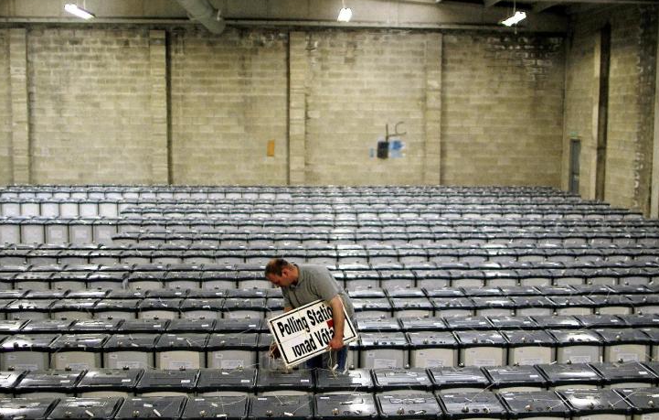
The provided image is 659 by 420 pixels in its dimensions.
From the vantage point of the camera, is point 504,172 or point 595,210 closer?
point 595,210

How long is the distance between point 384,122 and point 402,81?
5.30 feet

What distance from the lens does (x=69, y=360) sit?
21.9ft

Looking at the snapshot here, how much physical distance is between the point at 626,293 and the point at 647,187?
11318 millimetres

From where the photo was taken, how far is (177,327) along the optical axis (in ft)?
23.9

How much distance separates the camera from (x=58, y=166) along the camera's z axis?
2488 centimetres

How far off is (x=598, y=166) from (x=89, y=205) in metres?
15.7

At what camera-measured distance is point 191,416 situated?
4.75 meters

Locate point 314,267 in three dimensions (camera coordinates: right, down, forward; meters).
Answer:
(-0.13, 0.52, 6.14)

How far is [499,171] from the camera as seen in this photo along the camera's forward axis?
24.8 meters

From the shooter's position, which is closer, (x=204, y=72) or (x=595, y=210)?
(x=595, y=210)

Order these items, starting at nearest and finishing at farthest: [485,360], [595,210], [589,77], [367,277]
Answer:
1. [485,360]
2. [367,277]
3. [595,210]
4. [589,77]

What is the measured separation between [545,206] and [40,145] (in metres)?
17.9

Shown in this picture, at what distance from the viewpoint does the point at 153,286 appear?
9.69m

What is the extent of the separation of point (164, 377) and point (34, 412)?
3.40ft

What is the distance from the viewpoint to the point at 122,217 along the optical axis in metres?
15.2

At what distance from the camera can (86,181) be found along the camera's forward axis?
2494 centimetres

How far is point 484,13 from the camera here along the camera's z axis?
2359 cm

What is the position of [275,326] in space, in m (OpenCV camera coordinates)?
(-0.45, 0.98, 5.75)

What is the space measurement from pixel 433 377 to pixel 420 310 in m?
2.75

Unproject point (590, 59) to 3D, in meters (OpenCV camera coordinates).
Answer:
(8.87, -5.08, 22.26)

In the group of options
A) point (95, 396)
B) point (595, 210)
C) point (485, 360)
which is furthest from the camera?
point (595, 210)
